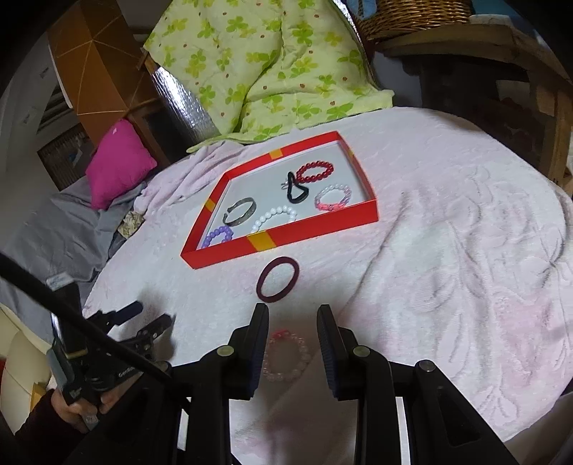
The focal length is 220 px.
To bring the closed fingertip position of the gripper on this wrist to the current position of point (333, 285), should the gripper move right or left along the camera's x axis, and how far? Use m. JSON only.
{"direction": "right", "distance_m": 0.039}

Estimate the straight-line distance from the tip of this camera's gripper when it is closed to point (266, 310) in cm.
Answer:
2.2

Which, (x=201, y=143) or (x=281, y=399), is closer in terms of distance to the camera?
(x=281, y=399)

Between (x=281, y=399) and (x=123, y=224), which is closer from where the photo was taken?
(x=281, y=399)

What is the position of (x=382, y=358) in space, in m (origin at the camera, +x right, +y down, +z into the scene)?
(0.035, 0.041, 0.072)

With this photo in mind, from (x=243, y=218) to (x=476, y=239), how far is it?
0.306 meters

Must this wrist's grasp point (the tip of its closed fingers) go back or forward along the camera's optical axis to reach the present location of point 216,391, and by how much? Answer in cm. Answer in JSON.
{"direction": "back", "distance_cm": 7.2}

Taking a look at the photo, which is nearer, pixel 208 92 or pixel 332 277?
pixel 332 277

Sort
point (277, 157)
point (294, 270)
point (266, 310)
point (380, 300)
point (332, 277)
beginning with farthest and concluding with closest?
point (277, 157), point (294, 270), point (332, 277), point (380, 300), point (266, 310)

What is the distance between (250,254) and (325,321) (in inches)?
7.42

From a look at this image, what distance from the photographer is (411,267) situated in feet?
0.584

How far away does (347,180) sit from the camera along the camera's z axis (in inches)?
11.83

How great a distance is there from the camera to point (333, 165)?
0.333 metres

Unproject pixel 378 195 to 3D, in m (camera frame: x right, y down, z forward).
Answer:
(0.116, -0.075, 0.267)

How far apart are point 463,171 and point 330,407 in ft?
1.112

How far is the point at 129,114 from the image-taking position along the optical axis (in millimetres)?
672

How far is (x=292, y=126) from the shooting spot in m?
0.632

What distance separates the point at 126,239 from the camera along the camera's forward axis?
65.4cm

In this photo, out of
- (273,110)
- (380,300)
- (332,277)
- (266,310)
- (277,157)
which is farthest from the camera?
(273,110)

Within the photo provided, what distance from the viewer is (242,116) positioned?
32.32 inches

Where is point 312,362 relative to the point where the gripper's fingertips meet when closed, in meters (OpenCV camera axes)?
(0.016, 0.051, 0.030)

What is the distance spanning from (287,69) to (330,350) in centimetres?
98.6

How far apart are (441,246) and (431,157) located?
19.7 centimetres

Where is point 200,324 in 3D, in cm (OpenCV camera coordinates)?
(-10.5, 8.4, 23.1)

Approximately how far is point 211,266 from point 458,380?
1.012 feet

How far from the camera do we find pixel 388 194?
26.1cm

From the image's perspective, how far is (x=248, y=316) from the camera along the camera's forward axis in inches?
8.39
